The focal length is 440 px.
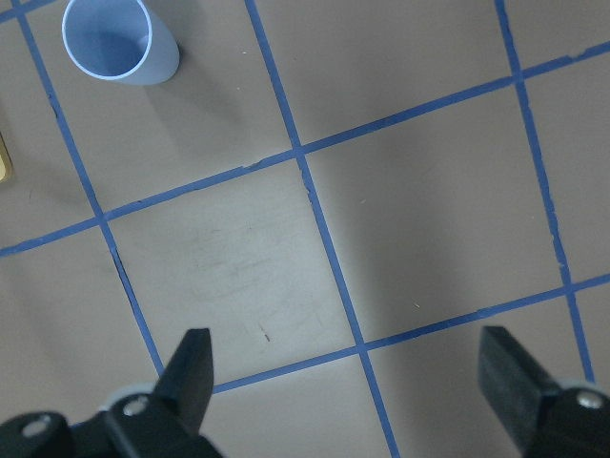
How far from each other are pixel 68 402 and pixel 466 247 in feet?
1.66

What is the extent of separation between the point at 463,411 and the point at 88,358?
447mm

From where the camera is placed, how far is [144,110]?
49.0cm

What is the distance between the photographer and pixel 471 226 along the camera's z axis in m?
0.48

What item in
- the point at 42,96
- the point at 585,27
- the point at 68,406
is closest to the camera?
the point at 585,27

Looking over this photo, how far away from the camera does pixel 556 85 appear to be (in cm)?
46.3

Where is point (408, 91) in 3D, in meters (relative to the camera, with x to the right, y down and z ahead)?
(0.106, -0.146, 0.471)

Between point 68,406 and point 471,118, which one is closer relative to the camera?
point 471,118

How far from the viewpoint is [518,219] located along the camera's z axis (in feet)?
1.57

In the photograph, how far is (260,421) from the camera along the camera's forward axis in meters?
0.52

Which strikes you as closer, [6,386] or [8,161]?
[8,161]

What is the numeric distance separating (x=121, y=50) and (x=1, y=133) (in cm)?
17.7

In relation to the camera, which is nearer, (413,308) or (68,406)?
(413,308)

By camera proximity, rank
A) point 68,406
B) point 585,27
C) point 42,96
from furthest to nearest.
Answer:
point 68,406 > point 42,96 > point 585,27

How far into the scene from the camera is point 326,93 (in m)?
0.48

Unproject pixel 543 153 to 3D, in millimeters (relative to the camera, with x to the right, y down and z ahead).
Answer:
(251, -80, 471)

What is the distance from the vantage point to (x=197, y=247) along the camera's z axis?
50.4 centimetres

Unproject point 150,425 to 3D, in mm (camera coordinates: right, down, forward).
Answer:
(-33, 41, 91)

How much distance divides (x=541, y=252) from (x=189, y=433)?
482 mm

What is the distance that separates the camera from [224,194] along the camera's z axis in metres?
0.49

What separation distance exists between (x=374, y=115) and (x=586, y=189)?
0.24 metres

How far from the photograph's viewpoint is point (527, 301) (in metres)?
0.49

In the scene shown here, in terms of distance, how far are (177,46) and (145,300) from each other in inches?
11.35
